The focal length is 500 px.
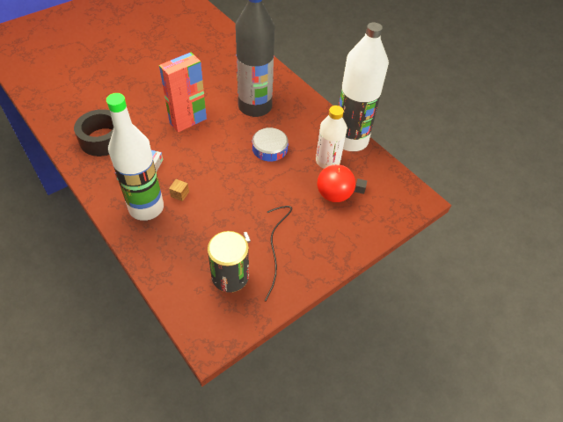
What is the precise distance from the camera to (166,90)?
1.156 m

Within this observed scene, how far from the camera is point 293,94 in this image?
1.340 meters

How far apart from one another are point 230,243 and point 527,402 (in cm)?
124.2

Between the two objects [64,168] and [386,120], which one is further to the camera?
[386,120]

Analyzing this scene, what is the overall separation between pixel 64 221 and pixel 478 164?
1.744 m

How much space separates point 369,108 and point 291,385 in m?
0.938

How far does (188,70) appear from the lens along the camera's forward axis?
1.127 meters

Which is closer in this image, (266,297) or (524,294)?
(266,297)

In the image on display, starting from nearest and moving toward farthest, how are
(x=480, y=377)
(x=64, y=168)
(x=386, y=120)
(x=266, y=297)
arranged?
1. (x=266, y=297)
2. (x=64, y=168)
3. (x=480, y=377)
4. (x=386, y=120)

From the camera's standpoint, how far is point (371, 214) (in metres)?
1.110

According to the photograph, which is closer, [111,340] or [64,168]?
[64,168]

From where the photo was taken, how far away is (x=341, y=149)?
114.7 centimetres

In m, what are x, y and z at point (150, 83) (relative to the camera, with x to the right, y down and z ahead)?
(-0.349, -0.342, 1.344)

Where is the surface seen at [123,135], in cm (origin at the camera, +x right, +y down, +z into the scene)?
(-28.3, -13.5, 90.2)

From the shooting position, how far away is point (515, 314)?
1.790 m

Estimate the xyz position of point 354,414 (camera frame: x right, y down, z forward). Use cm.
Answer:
(22.5, 63.1, 156.1)

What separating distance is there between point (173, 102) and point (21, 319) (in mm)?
1034

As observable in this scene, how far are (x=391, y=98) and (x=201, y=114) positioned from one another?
145.8 centimetres

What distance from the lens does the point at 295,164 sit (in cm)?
118.9

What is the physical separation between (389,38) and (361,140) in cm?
179.6

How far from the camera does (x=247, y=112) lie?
1274mm

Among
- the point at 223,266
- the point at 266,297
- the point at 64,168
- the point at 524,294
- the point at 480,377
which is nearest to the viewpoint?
the point at 223,266

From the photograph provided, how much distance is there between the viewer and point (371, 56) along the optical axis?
1.024 metres
